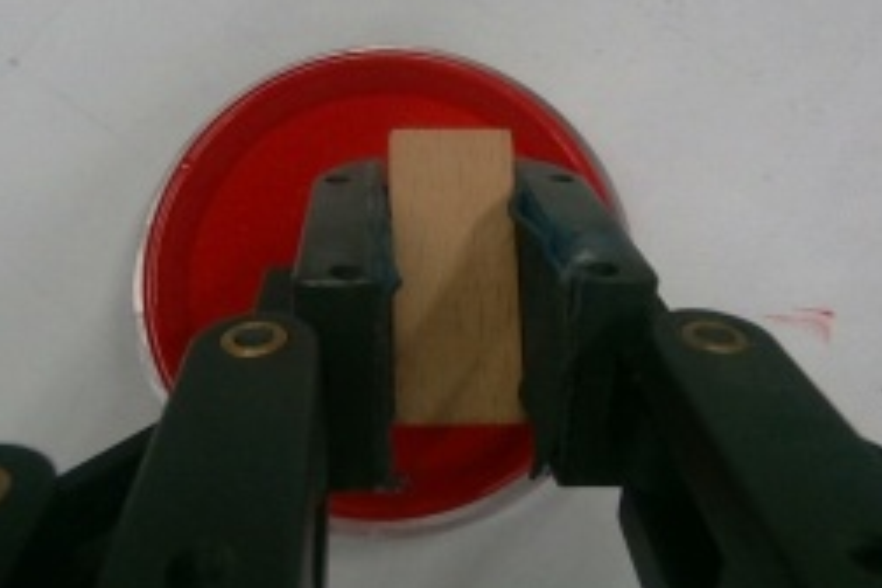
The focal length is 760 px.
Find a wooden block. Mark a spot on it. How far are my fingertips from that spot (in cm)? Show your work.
Where the fingertips would meet: pixel (436, 240), depth ≈ 10.8 cm
Wooden block: pixel (449, 166), depth ≈ 10.0 cm
Forward = object depth - fingertip depth = 10.0 - 10.8 = -0.8 cm
Right of the fingertips ≈ 0.1 cm
Down from the fingertips ≈ -0.9 cm
Straight-line distance = √(forward² + right² + down²) = √((-0.8)² + 0.1² + (-0.9)²) = 1.2 cm
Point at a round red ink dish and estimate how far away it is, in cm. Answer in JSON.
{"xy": [313, 120], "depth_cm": 12.8}
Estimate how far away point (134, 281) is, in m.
0.135
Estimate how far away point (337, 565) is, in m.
0.124
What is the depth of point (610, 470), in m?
0.087
